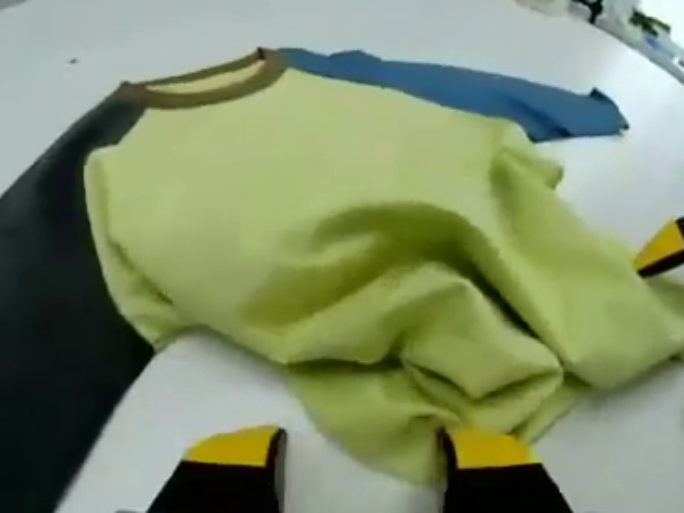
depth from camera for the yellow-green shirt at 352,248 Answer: Around 13.5 centimetres.
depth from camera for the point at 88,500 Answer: Around 9.4 centimetres.
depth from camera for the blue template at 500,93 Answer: Around 33.7 centimetres.
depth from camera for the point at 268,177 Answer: Around 19.3 centimetres.
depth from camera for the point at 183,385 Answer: Around 13.0 centimetres.
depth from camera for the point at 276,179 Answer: Around 19.3 centimetres.
